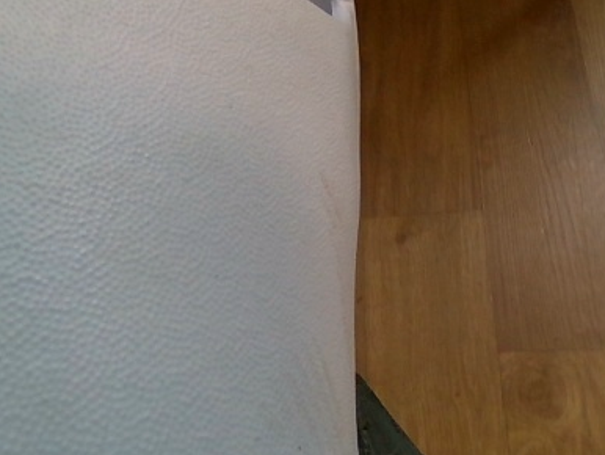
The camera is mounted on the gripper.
Prompt: how far is the surface at (242, 421) from the surface at (297, 383) in real life
Response: About 0.008 m apart.

Prompt: From where the camera is, is the surface at (568, 408) the more distant one compared to the surface at (297, 383)? (yes/no)
Response: Yes.

Prompt: Find the distance between the surface at (480, 220) and the camera.
Response: It's roughly 0.532 m from the lens.

Prompt: Given the surface at (307, 393) and the surface at (431, 429), return the one farther from the camera.
Response: I'd go with the surface at (431, 429).

Prompt: What depth does the camera see the surface at (242, 421) at?
Response: Estimated at 0.059 m.

Prompt: need distance the surface at (431, 429) to the surface at (480, 220)
Response: It comes to 0.178 m.

Prompt: Depth estimate for the surface at (246, 336), please.
Response: Looks like 0.061 m.

